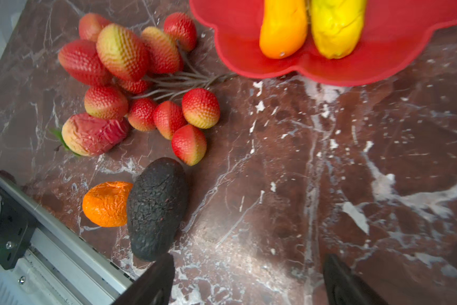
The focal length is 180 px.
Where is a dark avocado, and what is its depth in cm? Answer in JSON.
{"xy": [157, 201], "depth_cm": 16.0}
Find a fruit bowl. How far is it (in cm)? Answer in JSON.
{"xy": [401, 24], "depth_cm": 15.1}
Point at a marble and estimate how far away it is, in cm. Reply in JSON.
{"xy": [366, 173], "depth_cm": 15.6}
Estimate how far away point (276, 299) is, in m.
0.159
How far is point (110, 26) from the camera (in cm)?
13.8
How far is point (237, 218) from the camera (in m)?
0.181
